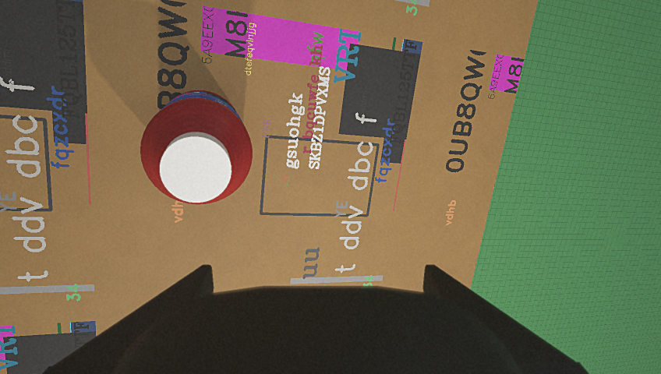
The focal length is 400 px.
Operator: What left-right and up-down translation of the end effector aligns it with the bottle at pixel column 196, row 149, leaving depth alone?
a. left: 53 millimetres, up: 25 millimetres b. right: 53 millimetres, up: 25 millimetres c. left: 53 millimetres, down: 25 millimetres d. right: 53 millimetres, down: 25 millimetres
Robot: a.
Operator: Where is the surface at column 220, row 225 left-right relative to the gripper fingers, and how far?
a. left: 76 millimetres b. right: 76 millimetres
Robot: a.
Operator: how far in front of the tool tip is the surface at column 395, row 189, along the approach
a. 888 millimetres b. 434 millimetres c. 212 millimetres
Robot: c.
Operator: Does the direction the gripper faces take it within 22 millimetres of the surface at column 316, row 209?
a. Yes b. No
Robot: b.
